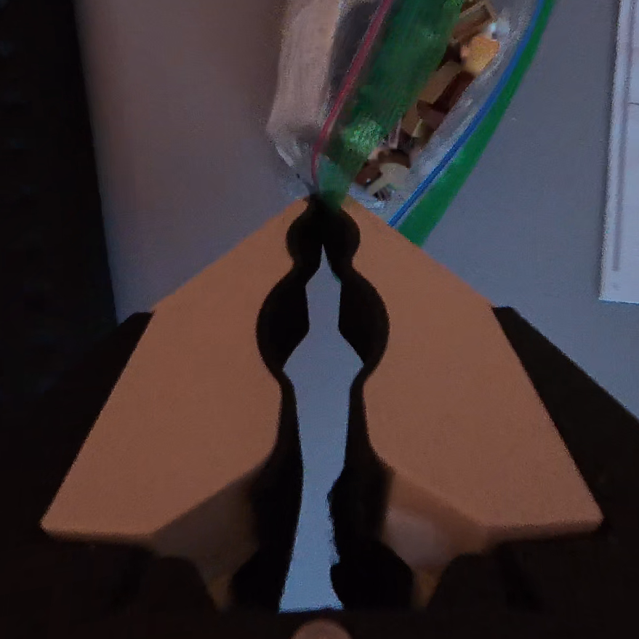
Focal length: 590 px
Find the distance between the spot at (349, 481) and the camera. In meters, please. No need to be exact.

0.28 m

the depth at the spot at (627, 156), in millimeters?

271 mm

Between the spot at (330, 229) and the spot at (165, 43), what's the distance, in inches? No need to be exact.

8 in

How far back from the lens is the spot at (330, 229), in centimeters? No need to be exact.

12 cm

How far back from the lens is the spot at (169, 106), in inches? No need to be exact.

11 in

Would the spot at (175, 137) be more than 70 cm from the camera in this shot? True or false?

false

